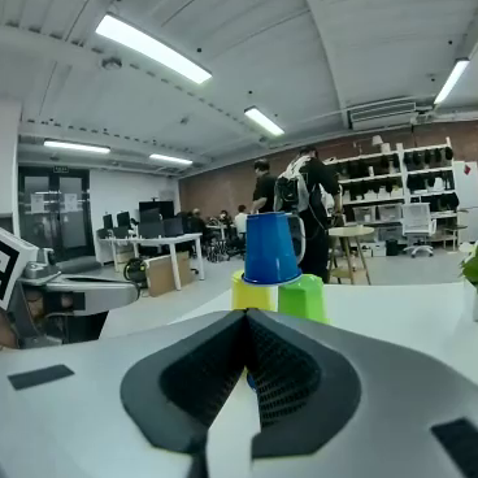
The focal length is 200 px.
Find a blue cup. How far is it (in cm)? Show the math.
Position in the image: (268, 256)
Opposite edges: (265, 213), (273, 284)
Apparent span = √((273 - 265)² + (284 - 213)²) = 71 px
Actual span ≈ 7.6 cm
Distance = focal length × actual span / apparent span = 200 × 7.6 / 71 = 21.4 cm
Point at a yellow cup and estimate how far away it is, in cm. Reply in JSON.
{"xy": [248, 296], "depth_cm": 23.0}
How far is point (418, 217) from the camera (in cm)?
258.4
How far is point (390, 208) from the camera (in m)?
3.065
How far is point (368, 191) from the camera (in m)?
3.351
